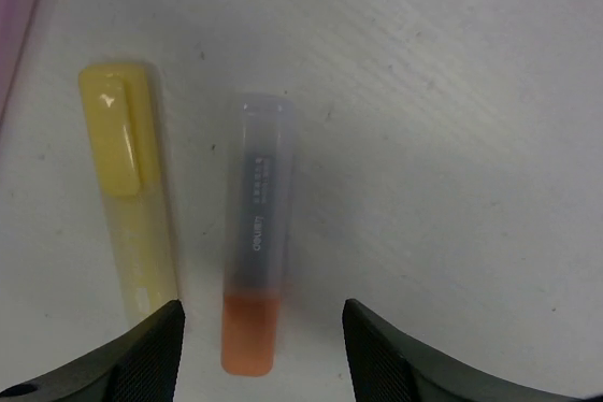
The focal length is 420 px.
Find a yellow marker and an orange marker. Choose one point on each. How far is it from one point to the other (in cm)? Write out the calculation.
Yellow marker: pixel (114, 89), depth ≈ 14.4 cm
Orange marker: pixel (262, 143), depth ≈ 16.2 cm
Offset across the image ≈ 5.2 cm
Depth offset = 16.2 - 14.4 = 1.8 cm
Total distance = √(offset across the image² + depth offset²) = √(5.2² + 1.8²) = 5.5 cm
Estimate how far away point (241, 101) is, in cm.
15.7
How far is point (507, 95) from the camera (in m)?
0.15
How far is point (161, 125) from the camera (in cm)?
16.0
